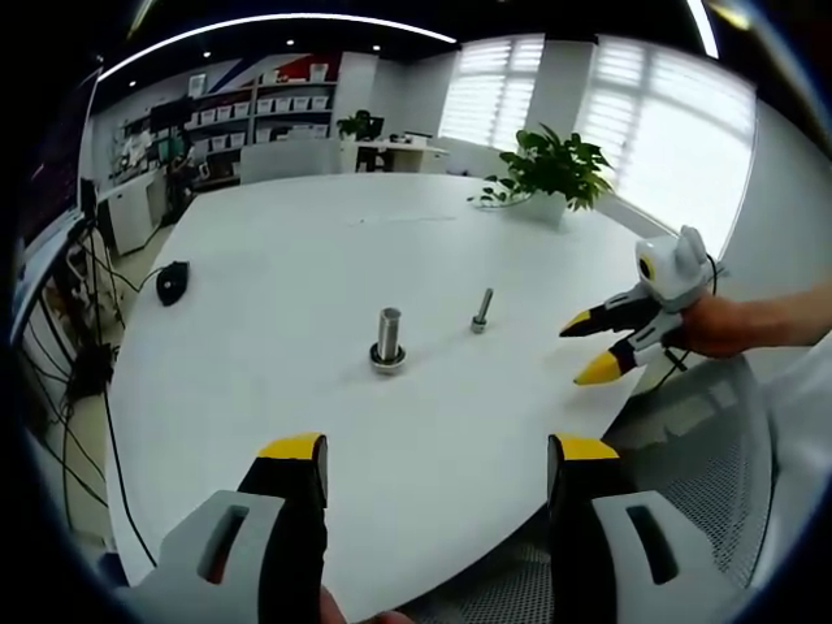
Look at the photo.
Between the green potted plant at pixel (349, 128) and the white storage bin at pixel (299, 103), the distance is 1550 mm.
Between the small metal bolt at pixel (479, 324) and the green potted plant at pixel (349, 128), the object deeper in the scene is the green potted plant.
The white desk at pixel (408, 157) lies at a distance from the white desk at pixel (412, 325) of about 3228 mm.
